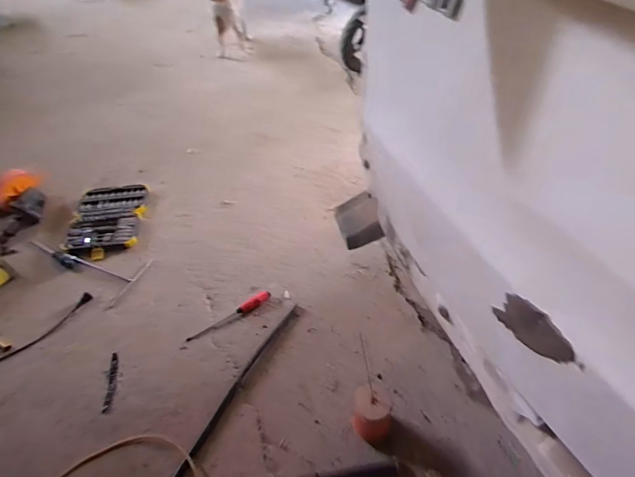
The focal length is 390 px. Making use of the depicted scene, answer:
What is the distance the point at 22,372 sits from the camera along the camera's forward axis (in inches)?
42.23

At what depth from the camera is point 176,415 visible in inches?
38.24

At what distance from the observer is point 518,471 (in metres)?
0.867

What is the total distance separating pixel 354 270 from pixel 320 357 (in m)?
0.318

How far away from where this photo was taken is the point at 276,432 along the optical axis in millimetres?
952

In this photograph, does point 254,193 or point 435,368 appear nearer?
point 435,368

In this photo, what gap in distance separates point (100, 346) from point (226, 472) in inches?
20.29

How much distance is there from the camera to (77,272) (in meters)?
1.277

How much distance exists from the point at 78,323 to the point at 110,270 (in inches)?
7.42

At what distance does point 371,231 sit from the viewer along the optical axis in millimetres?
802

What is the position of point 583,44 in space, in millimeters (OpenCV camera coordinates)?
(189, -137, 279)

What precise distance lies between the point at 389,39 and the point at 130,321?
1050mm

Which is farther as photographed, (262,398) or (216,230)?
(216,230)

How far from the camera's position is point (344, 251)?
1.291m

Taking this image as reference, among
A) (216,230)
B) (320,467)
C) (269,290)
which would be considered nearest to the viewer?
(320,467)

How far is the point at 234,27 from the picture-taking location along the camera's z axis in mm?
2340

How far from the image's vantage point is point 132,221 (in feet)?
4.694

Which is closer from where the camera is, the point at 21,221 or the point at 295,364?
the point at 295,364

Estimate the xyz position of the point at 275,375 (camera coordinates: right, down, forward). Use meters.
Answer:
(-0.112, 0.360, 1.039)

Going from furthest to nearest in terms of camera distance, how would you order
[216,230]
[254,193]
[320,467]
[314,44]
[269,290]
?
[314,44] → [254,193] → [216,230] → [269,290] → [320,467]

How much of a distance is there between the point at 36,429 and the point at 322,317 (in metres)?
0.771

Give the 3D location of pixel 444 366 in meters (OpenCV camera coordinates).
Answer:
(0.339, 0.341, 1.050)

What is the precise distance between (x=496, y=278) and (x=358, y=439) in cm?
69.9
